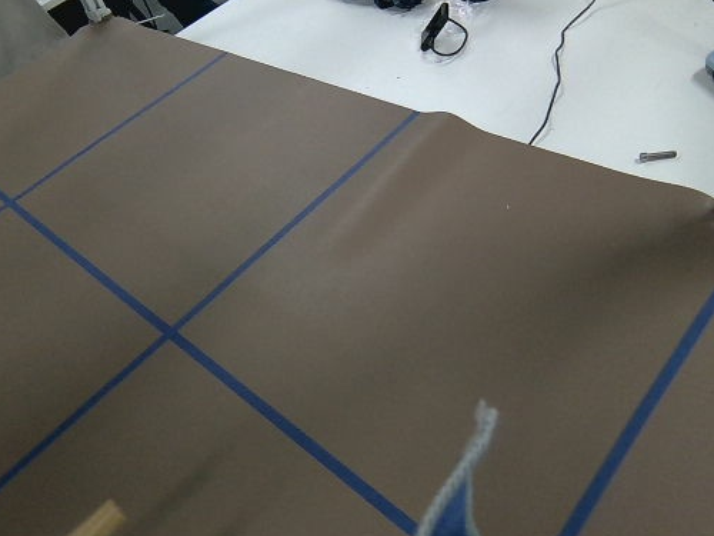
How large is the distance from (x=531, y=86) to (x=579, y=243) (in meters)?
0.462

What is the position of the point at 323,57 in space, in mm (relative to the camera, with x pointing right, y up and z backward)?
(-63, 397, -1233)

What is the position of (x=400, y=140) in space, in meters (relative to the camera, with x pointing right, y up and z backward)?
(0.054, 0.159, -0.818)

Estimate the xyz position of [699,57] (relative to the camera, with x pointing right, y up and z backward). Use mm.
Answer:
(508, 312, -973)

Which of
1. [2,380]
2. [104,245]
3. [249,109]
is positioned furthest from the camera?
[249,109]

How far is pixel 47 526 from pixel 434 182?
0.504m

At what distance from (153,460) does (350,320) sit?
0.213 metres

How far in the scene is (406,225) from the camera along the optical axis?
70.9 cm

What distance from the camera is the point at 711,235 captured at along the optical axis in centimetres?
60.9

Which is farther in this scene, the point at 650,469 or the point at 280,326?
the point at 280,326

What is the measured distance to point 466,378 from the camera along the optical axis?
56.2 cm

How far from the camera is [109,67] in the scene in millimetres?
1167

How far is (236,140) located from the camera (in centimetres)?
90.2

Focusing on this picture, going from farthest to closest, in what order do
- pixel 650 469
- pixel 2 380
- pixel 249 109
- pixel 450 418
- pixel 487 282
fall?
pixel 249 109 > pixel 2 380 > pixel 487 282 > pixel 450 418 > pixel 650 469

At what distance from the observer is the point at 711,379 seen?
0.512m

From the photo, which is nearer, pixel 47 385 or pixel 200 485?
pixel 200 485

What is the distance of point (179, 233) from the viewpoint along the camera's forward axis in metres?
0.786

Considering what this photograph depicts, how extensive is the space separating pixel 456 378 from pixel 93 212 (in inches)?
21.44

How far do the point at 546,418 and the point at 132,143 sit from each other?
0.711 m

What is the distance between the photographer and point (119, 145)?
0.965 meters

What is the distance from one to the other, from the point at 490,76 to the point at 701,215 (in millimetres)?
517

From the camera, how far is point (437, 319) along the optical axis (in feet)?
2.004

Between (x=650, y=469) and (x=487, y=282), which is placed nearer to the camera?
(x=650, y=469)
